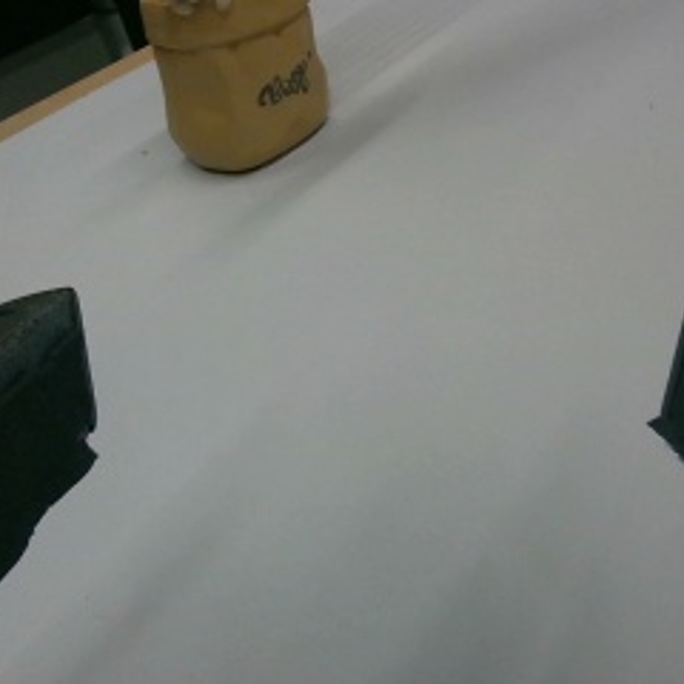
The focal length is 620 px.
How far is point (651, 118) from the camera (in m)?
0.276
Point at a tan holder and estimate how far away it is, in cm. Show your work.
Pixel: (237, 64)
Edge pixels: (167, 92), (316, 55)
Size in pixels = sqrt((316 - 167)^2 + (92 - 55)^2) = 154 px
True size: about 7.3 cm
Distance = focal length * true size / size in pixels = 620 * 7.3 / 154 = 29.4 cm
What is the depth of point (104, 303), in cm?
24.9
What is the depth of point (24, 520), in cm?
7.7
